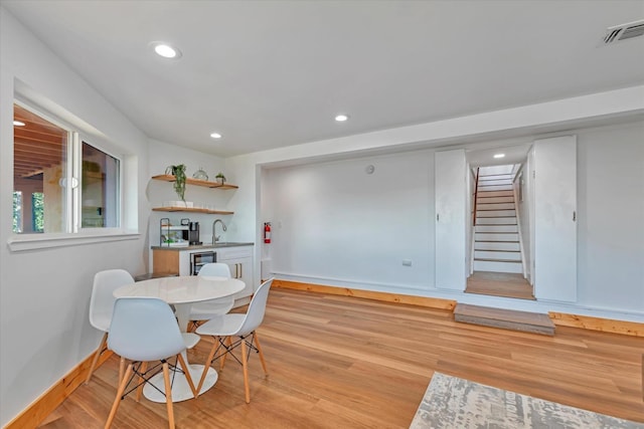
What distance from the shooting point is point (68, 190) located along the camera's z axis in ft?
8.21

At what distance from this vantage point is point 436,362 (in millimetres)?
2541

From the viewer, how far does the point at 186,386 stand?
2.11 metres

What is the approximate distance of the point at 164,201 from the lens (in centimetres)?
418

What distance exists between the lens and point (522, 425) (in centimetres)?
174

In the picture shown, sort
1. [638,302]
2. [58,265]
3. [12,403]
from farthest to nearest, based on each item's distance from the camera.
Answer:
[638,302] > [58,265] > [12,403]

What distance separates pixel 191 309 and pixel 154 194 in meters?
2.25

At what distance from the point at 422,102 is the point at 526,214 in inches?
142

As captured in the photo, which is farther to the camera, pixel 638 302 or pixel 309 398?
pixel 638 302

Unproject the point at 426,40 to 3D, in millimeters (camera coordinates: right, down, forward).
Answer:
(718, -1200, 1943)

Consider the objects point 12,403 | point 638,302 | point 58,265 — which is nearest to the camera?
point 12,403

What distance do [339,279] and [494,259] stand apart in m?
3.54

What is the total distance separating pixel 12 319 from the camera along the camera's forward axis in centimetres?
166

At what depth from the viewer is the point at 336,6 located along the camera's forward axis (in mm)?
1630

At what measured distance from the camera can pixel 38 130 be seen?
2.18m

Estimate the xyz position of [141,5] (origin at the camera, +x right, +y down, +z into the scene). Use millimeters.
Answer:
(-1024, -1186, 1599)

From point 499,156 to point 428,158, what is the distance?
1.38m

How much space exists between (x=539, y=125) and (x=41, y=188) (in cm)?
465

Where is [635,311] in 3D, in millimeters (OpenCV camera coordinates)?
(3443, 1072, 3098)

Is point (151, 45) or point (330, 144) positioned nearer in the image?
point (151, 45)

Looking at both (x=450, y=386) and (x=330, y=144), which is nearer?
(x=450, y=386)

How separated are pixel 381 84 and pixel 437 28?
30.6 inches

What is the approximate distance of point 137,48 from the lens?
1984 millimetres
